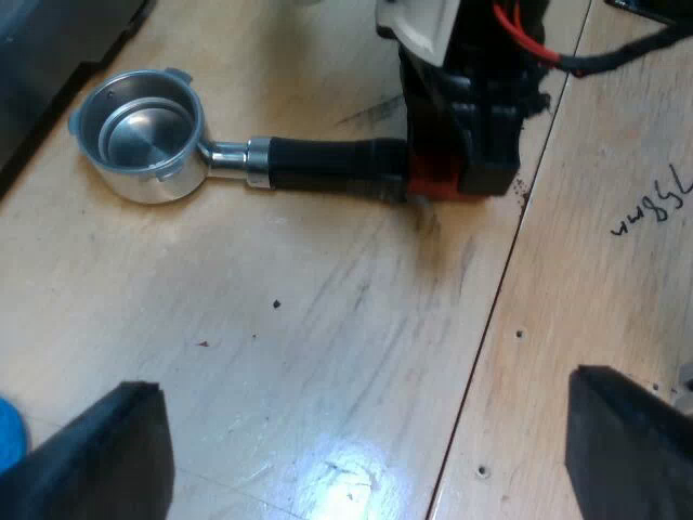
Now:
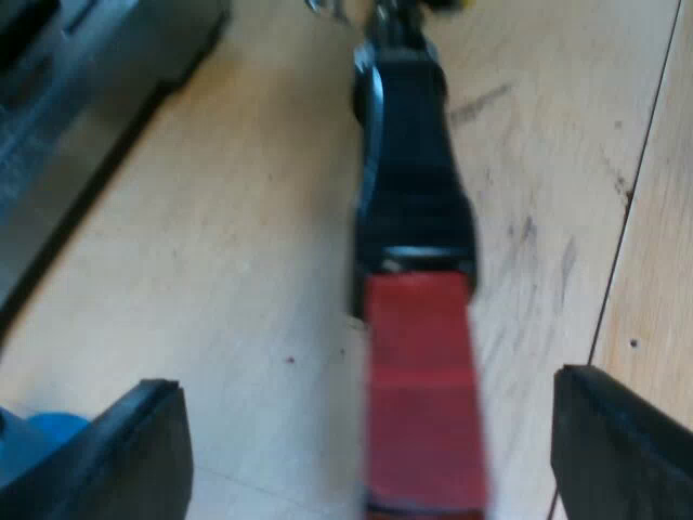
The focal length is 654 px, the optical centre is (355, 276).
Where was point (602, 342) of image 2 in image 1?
[491, 333]
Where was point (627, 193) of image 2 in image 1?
[524, 194]
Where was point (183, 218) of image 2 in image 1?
[102, 202]
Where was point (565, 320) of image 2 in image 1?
[461, 311]
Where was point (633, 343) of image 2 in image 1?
[519, 334]
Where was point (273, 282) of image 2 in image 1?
[190, 268]
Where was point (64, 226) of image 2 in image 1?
out of view
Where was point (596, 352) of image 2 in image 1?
[485, 341]
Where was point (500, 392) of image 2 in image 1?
[398, 377]
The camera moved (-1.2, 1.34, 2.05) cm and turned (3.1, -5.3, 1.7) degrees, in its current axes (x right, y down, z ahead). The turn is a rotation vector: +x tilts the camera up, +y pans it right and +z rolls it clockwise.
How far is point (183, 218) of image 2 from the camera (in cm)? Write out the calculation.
Match in image 1: (102, 202)
Lens distortion: small
Corrected for the turn = (102, 202) rotated by (-3.1, 5.3, -1.7) degrees = (169, 246)
Parallax in y = 246 - 218 = 28 px
Pixels from centre = 246 - 276 = -30 px
Depth = (focal length · move down - pixels from centre · move ahead) / parallax = (654 · 1.34 - (-30) · 2.05) / 28 = (876.36 - (-61.5)) / 28 = 937.86 / 28 = 33.5 cm
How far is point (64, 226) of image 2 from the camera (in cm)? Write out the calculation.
Match in image 1: out of view, so can't triangulate
Depth by eye ≈ 32.6 cm
